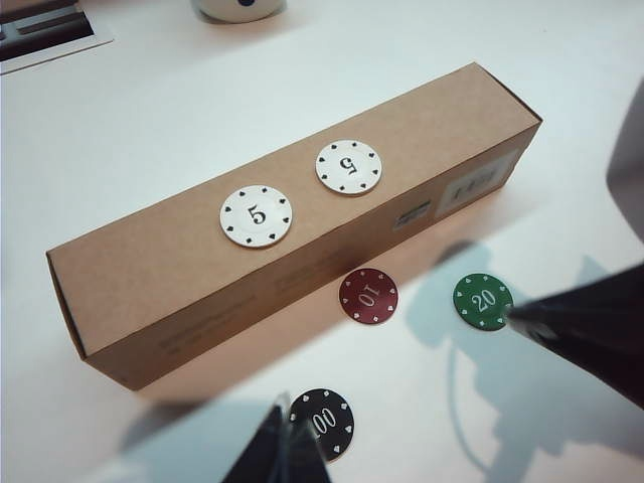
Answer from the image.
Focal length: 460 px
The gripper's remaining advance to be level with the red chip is 7.2 inches.
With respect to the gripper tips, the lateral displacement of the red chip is 1.3 inches to the right.
